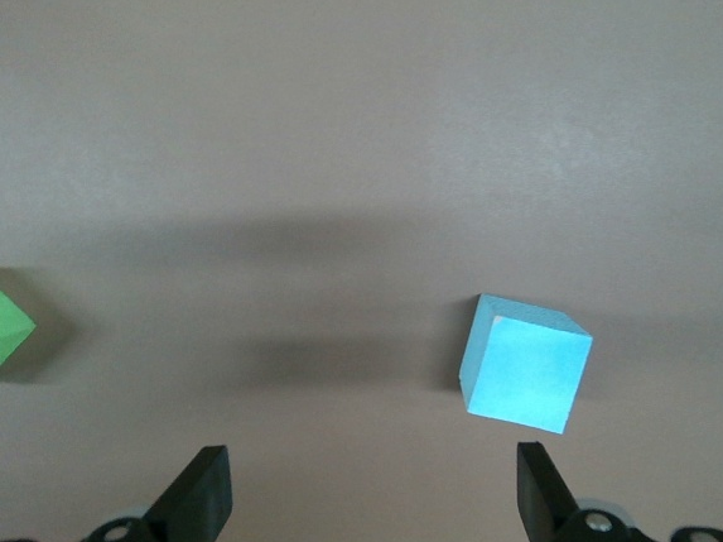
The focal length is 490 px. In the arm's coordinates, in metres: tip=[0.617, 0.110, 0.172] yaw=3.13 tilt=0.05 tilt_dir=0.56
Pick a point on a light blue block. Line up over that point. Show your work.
Light blue block: pixel (526, 365)
Going straight down, the gripper lands at: (399, 322)
Gap right in the picture: about 0.075 m
Gap up in the picture: about -0.012 m
Picture right, in the arm's axes = (cos(yaw), sin(yaw)) = (cos(3.13), sin(3.13)) = (-1.000, 0.012)
Picture up, in the arm's axes = (-sin(yaw), cos(yaw)) = (-0.012, -1.000)
Move = gap right * picture right + gap up * picture up = 0.075 * (-1.000, 0.012) + (-0.012) * (-0.012, -1.000) = (-0.075, 0.013) m
Target = tip + move = (0.617, 0.110) + (-0.075, 0.013) = (0.542, 0.123) m
Length of the move = sqrt((-0.075)^2 + 0.013^2) = 0.076 m
Lined up before moving (within 0.02 m)? 0.076 >= 0.02, so no
